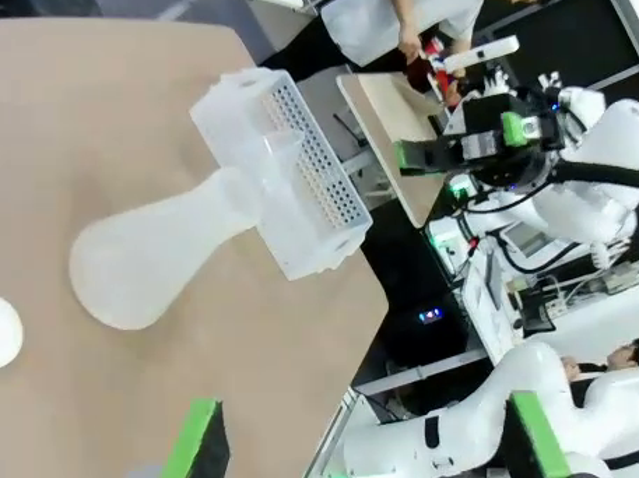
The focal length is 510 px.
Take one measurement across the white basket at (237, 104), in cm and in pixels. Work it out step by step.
Physical span: about 29.1 cm
Opposite edges: (228, 74), (338, 264)
Apparent span = sqrt((338 - 228)^2 + (264 - 74)^2) = 220 px
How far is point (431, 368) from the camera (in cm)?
207.7
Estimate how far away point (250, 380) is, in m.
0.53
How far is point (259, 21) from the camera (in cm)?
317.8
